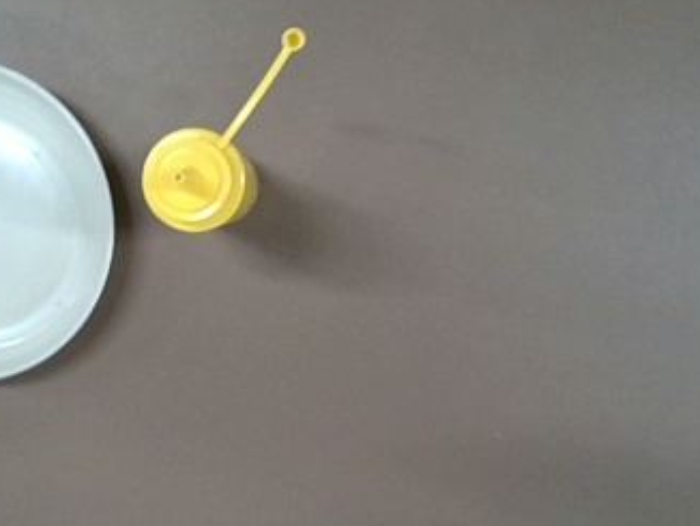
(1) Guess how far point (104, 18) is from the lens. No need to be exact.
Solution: 20 in
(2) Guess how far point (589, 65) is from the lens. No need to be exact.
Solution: 21 in
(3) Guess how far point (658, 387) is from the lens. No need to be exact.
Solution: 21 in
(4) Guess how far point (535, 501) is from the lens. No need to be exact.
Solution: 21 in
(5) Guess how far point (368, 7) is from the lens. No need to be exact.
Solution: 20 in
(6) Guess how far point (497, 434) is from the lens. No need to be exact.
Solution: 21 in
